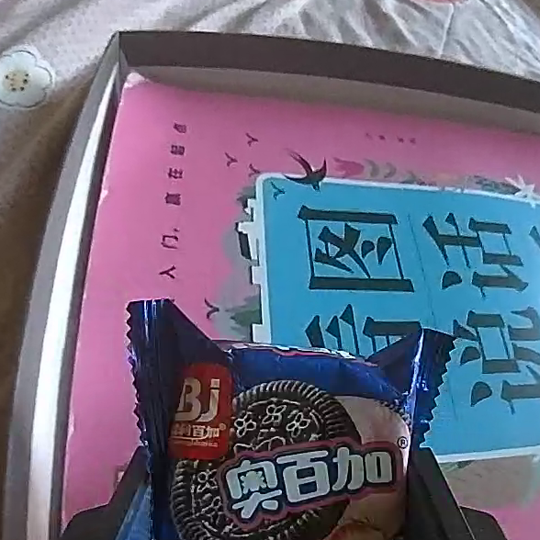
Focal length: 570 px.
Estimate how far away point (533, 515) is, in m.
0.158
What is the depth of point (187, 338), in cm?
11.7
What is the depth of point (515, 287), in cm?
20.6
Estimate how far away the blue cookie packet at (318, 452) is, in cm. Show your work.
Real size ≈ 5.3 cm
Edges: (148, 465), (411, 446)
Apparent size = sqrt((411 - 148)^2 + (465 - 446)^2) = 264 px
Depth = focal length * real size / apparent size = 570 * 5.3 / 264 = 11.4 cm
